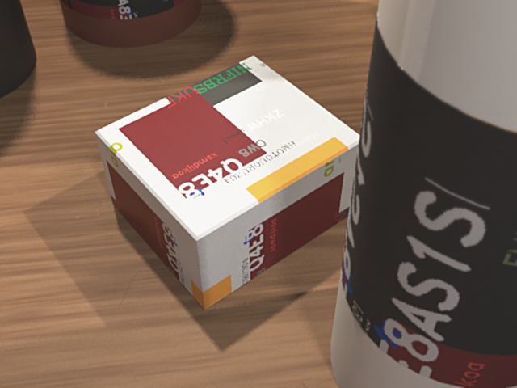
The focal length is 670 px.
Looking through the camera, the box at pixel 229,175 is about 20 cm away.
Between point 387,327 and point 481,228, the one closer to the camera is point 481,228.
Point 128,166 is at a depth of 20 cm.
Between the box at pixel 229,175 and point 490,86, the distance is 11 cm.
Point 490,86 is at a depth of 9 cm.
In this photo, of point 349,234 and point 513,178, the more distant one is point 349,234.
In camera coordinates, point 287,141 has a depth of 21 cm.
